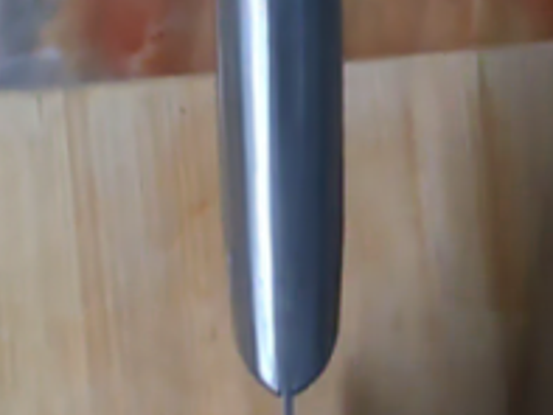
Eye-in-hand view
Q1. Is pixel (80,276) less than 500 mm from the camera? Reply YES or NO.
A1. YES.

Q2. What's the z-distance of pixel (456,99) from the camera?
A2. 305 mm.

Q3. Pixel (422,402) is how far from the camera?
A3. 295 mm.

Q4. What's the straight distance from pixel (456,99) over to pixel (80,276)?
A4. 99 mm.

Q5. Could you estimate how far pixel (57,180) is from the camera?
A5. 302 mm.

Q6. Estimate the camera's range to pixel (498,211).
A6. 301 mm.

